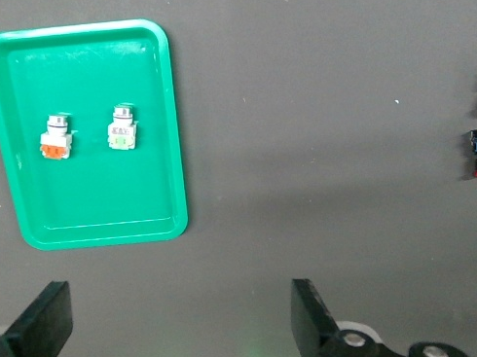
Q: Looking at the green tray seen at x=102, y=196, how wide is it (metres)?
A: 0.265m
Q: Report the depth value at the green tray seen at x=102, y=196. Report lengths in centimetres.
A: 60.6cm
